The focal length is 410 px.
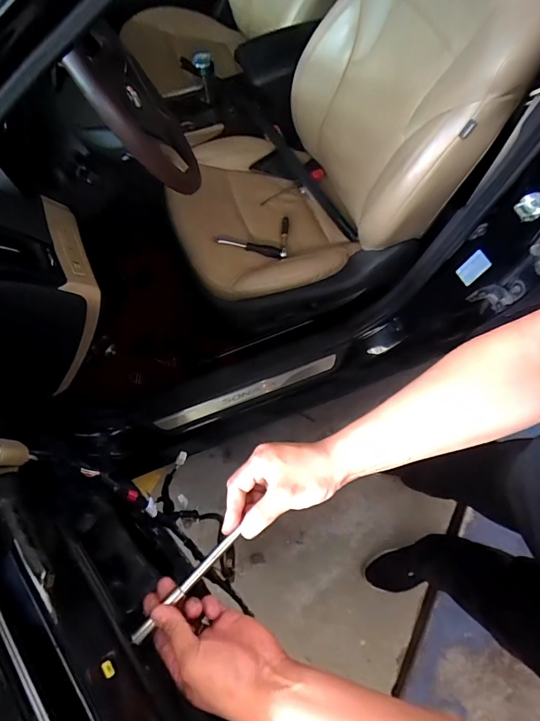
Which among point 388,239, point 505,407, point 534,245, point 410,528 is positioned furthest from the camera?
point 410,528

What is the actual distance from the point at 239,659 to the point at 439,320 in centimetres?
102.3

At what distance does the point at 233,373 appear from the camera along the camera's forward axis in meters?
1.239

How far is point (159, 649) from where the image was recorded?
440 millimetres

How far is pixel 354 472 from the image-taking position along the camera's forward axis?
465 millimetres

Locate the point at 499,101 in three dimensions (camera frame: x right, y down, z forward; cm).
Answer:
(41.6, -46.9, 74.3)

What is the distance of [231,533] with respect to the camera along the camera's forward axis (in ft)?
1.540

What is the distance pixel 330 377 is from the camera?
1.264 m

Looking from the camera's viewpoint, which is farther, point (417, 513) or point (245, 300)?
point (417, 513)

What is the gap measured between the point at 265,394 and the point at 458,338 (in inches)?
25.05

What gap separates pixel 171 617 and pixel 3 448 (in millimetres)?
252

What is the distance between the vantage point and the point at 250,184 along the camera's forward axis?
1.235m

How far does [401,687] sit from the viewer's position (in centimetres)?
121.9

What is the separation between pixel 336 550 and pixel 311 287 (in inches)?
33.90

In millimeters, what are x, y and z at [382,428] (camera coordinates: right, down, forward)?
(124, 75, 452)

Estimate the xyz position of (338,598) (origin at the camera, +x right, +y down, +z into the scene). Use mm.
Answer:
(220, 758, 1307)

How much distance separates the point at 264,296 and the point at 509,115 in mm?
641

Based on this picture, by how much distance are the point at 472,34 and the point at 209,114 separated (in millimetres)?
794

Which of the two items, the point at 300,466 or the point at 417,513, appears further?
the point at 417,513

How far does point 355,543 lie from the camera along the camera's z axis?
136.4 cm

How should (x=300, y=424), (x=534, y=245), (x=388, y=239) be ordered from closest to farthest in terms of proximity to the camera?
(x=534, y=245)
(x=388, y=239)
(x=300, y=424)

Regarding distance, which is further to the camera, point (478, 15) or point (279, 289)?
point (279, 289)

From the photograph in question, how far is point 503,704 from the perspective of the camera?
3.901 ft
